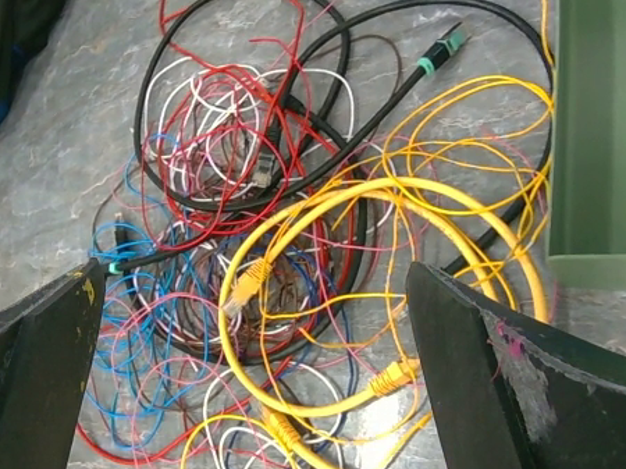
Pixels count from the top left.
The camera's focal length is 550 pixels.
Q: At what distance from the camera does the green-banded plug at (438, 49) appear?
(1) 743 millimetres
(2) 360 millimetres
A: (2) 360 millimetres
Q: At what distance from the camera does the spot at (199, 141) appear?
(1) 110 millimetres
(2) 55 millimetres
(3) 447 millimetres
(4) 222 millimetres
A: (3) 447 millimetres
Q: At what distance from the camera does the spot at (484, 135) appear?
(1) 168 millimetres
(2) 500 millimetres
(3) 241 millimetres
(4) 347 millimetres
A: (4) 347 millimetres
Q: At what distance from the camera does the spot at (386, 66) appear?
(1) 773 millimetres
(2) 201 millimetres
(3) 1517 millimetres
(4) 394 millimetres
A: (4) 394 millimetres
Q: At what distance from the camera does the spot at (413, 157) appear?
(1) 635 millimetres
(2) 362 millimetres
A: (2) 362 millimetres
